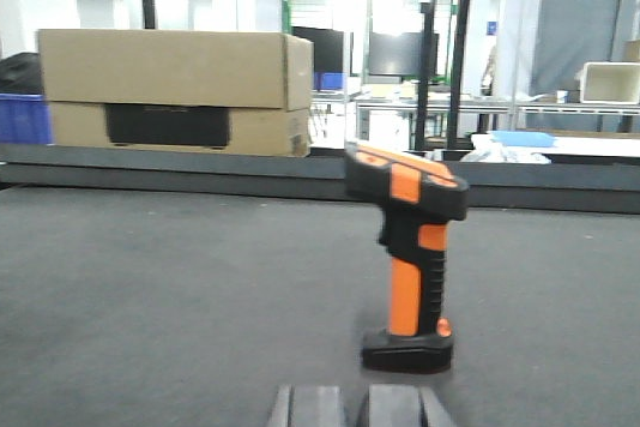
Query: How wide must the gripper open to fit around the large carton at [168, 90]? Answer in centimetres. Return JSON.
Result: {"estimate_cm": 21.9}
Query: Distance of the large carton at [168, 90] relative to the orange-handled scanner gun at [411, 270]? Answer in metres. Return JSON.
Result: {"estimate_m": 0.839}
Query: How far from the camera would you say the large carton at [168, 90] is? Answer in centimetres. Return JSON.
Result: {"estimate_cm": 113.1}
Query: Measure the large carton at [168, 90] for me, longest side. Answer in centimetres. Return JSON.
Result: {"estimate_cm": 52.0}
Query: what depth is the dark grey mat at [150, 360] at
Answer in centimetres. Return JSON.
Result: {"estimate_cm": 51.3}
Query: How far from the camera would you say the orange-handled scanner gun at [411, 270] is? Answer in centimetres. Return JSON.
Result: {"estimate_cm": 47.4}
